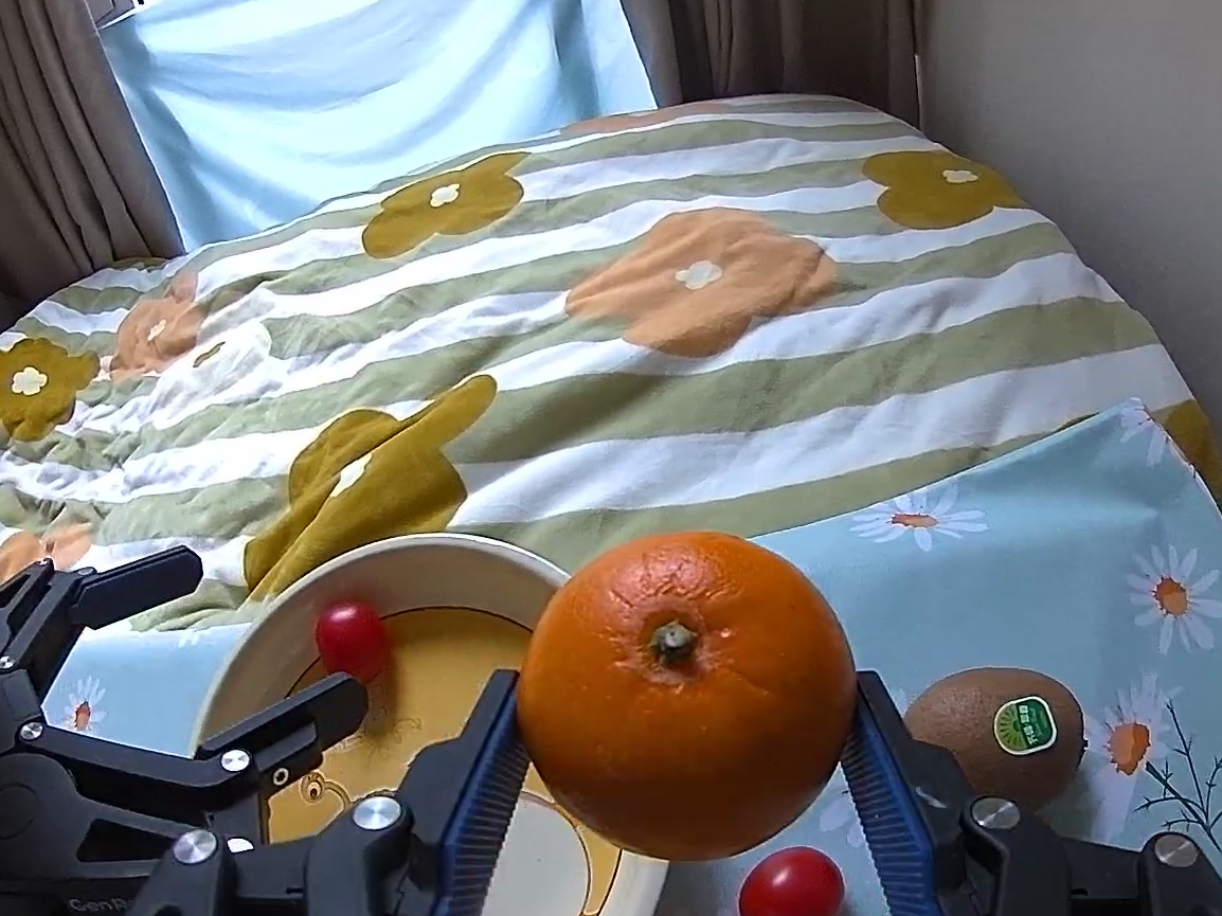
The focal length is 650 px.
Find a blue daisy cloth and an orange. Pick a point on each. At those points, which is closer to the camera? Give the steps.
Blue daisy cloth: pixel (1081, 560), depth ≈ 24.3 cm
Orange: pixel (687, 680), depth ≈ 9.2 cm
Compare the depths: 9.2 < 24.3
Closer: orange
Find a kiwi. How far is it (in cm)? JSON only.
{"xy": [1010, 728], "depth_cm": 17.6}
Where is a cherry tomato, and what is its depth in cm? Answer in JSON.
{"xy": [793, 895], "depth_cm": 16.8}
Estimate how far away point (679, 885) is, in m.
0.195
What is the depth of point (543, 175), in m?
0.839
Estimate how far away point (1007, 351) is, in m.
0.535
